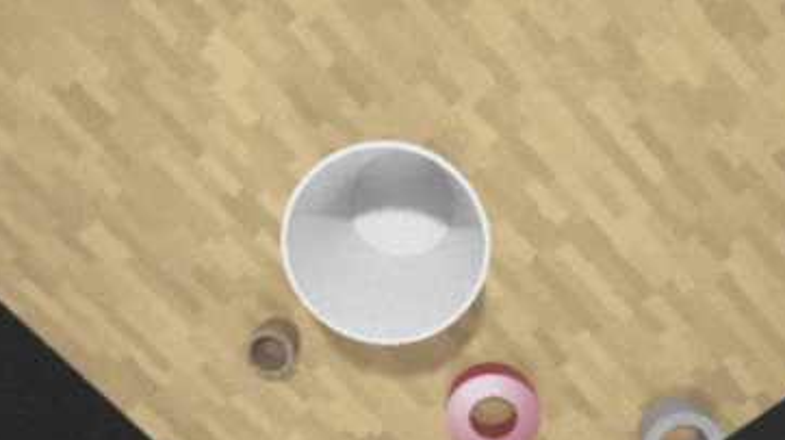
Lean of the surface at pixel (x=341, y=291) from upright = 7°
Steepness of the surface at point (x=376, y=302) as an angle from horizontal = 82°
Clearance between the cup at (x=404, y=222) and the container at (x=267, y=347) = 71 mm
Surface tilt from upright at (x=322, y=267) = 7°
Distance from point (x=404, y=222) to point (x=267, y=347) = 128 mm
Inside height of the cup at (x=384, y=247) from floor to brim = 102 mm
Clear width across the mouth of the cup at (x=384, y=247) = 94 mm
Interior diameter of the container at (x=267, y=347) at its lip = 25 mm
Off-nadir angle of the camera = 14°
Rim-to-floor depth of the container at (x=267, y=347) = 20 mm
